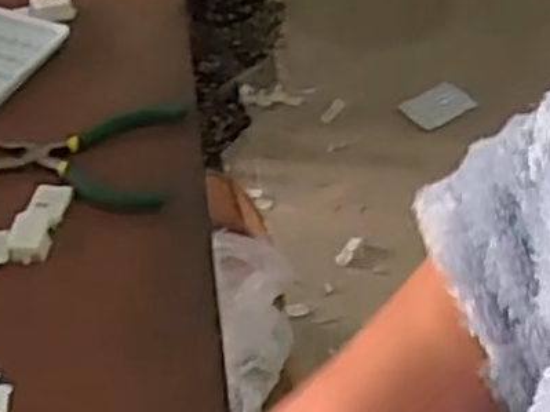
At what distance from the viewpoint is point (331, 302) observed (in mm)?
1416

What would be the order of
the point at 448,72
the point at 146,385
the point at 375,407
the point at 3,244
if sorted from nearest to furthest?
the point at 375,407
the point at 146,385
the point at 3,244
the point at 448,72

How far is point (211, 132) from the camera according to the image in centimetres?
113.8

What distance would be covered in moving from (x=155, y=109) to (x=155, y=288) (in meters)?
0.149

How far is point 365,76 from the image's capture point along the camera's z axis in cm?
192.9

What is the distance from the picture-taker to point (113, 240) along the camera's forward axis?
0.511m

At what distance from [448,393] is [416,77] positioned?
5.567 ft

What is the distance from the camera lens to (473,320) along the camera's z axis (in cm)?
35.1

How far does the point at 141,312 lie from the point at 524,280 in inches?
8.56

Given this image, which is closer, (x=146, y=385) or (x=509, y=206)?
(x=509, y=206)

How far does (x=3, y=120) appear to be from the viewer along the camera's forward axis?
1.962ft

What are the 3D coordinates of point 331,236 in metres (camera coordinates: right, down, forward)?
(0.096, 0.051, 1.492)

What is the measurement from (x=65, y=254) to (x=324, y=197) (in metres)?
1.103

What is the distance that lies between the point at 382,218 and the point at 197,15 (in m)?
0.589

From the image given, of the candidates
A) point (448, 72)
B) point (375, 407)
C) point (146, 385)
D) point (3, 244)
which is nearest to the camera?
point (375, 407)

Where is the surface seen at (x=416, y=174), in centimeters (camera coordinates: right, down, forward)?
(26.8, -6.0, 166.9)

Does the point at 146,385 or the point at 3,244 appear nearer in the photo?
the point at 146,385

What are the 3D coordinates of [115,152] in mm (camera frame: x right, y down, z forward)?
(-93, -32, 562)

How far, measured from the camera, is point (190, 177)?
535mm

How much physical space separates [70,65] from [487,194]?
36.2 centimetres

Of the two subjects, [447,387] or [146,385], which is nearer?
[447,387]

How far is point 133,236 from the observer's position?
0.509 m

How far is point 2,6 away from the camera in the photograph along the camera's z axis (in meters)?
0.671
